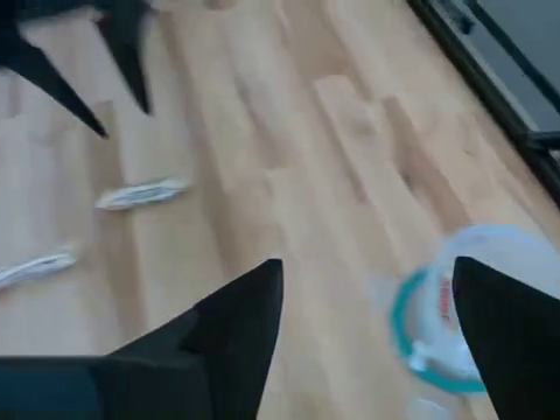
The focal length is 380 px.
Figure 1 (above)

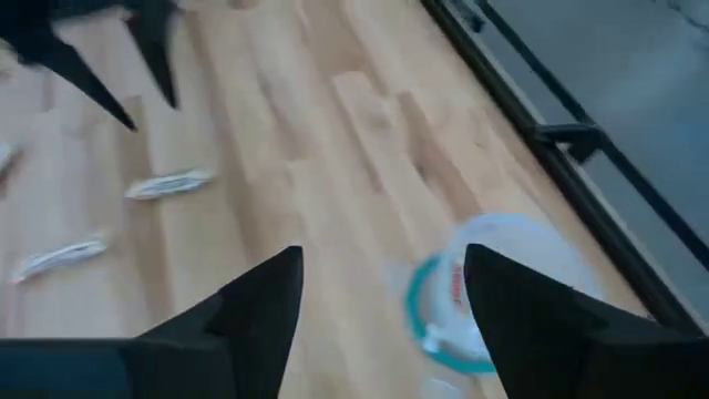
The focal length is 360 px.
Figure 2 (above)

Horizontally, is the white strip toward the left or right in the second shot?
Left.
